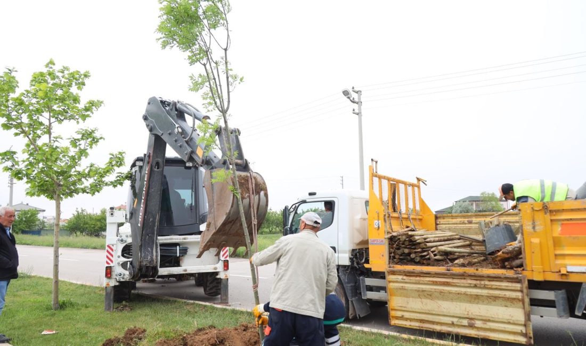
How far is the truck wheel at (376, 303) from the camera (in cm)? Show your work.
Endpoints: (366, 301), (387, 304)
True size ≈ 41.6 cm
Size in pixels = √((387 − 366)² + (304 − 301)²) = 21 px
Focal length ≈ 430 px
Distance = focal length × true size / size in pixels = 430 × 41.6 / 21 = 851.8 cm
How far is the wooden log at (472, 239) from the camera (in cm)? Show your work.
Endpoints: (459, 235), (483, 242)
True size ≈ 37.9 cm
Size in pixels = √((483 − 459)² + (242 − 235)²) = 25 px
Distance = focal length × true size / size in pixels = 430 × 37.9 / 25 = 651.9 cm
